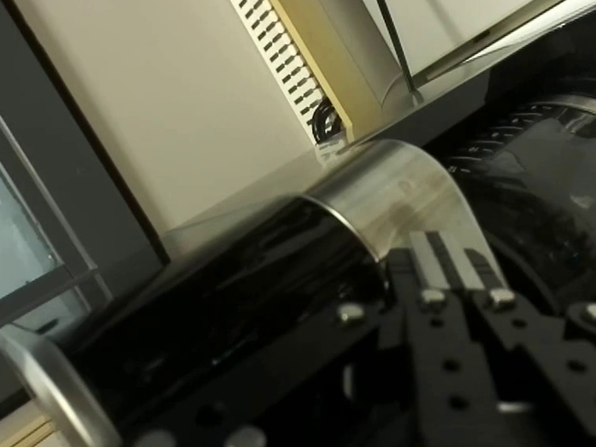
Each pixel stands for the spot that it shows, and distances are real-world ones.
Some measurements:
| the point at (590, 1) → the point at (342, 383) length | 12.4 in |
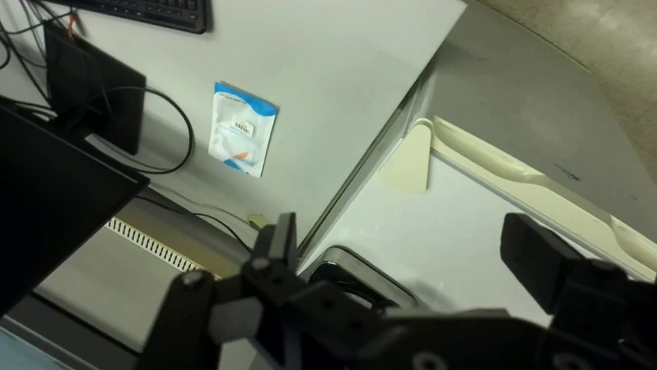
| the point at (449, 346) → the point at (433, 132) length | 17.9 in |
